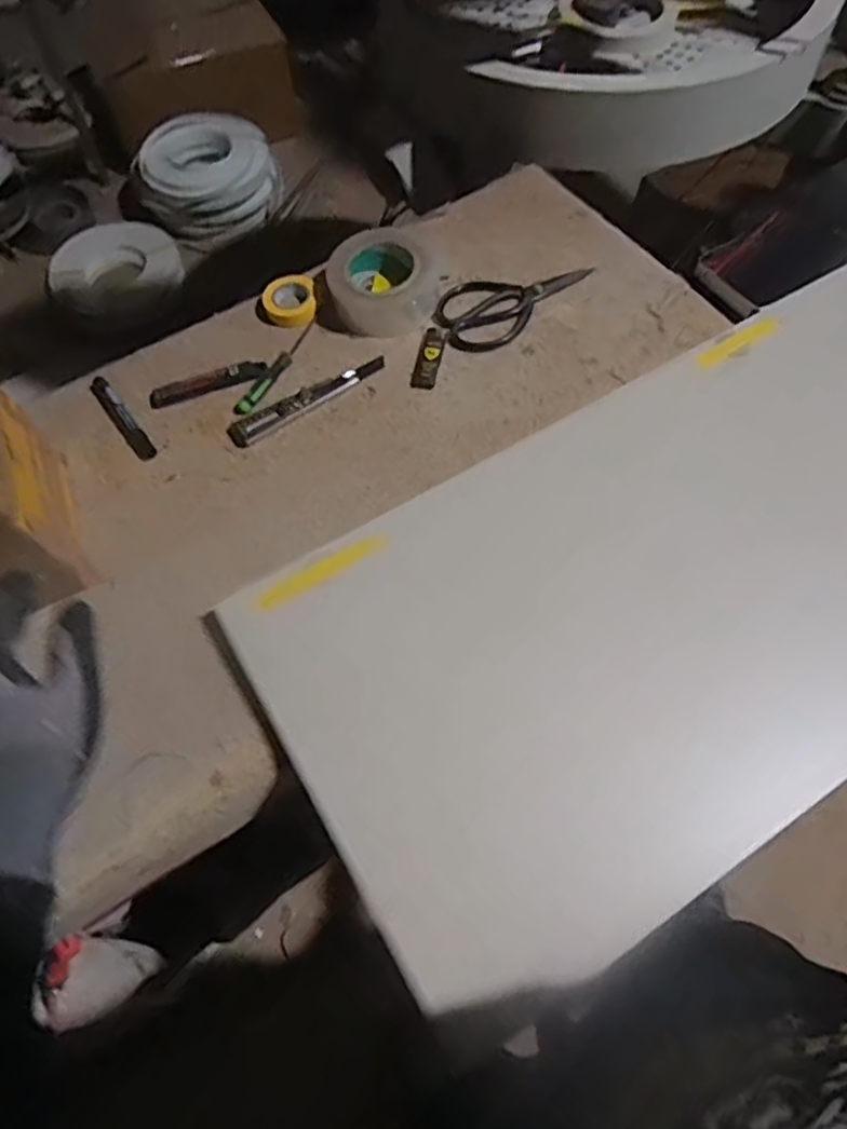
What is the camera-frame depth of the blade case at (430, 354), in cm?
75.9
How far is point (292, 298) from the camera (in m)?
0.789
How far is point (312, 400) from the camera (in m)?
0.732
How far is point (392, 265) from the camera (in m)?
0.758
